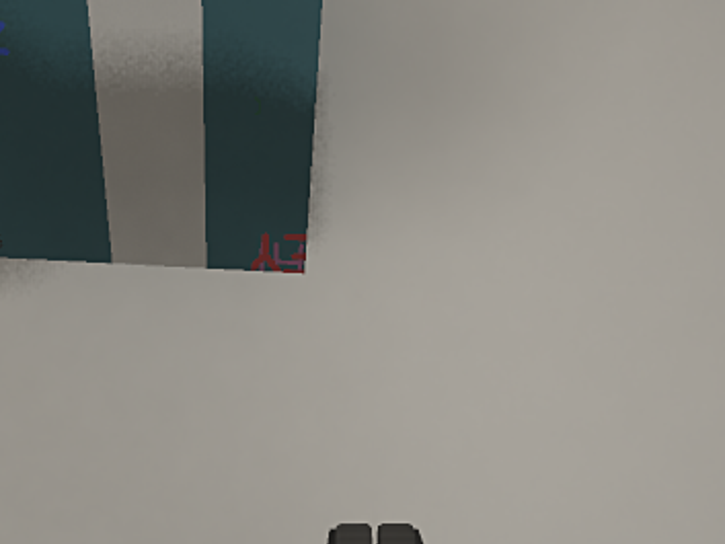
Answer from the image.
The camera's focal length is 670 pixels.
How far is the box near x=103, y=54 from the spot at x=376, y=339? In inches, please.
5.0 inches
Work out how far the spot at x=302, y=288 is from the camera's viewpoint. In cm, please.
22.8 centimeters
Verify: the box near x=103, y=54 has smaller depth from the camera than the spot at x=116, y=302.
yes
